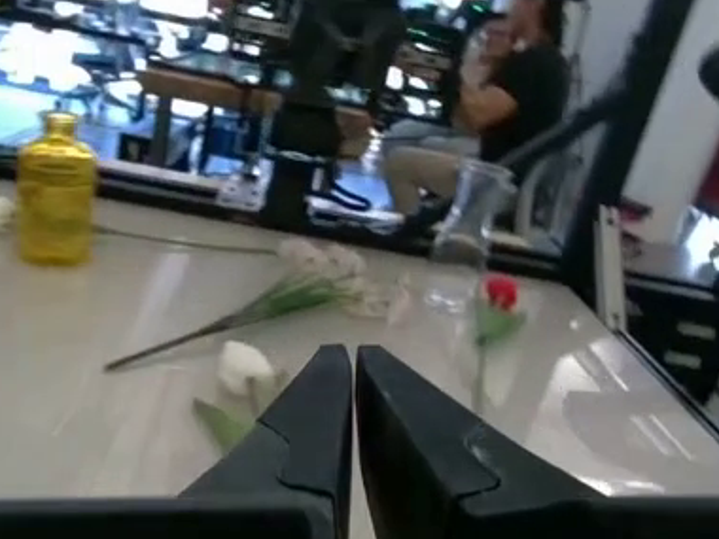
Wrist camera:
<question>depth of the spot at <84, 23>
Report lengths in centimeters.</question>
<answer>355.3cm</answer>
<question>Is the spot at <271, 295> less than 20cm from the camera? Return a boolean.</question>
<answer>false</answer>
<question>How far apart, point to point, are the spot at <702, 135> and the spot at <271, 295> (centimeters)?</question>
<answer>424.0cm</answer>
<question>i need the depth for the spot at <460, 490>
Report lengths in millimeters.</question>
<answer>61mm</answer>
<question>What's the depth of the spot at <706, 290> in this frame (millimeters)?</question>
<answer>829mm</answer>
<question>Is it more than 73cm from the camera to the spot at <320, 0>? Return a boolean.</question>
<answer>false</answer>
